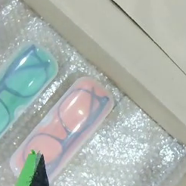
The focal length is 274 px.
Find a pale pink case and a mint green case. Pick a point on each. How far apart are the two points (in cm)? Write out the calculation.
Pale pink case: at (64, 127), depth ≈ 35.7 cm
Mint green case: at (9, 96), depth ≈ 32.6 cm
Difference in the image plane ≈ 7.8 cm
Depth difference = 35.7 − 32.6 = 3.1 cm
Distance = √(difference in the image plane² + depth difference²) = √(7.8² + 3.1²) = 8.4 cm
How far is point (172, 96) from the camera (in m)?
0.32
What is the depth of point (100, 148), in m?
0.36
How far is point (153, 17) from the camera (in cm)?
34.2
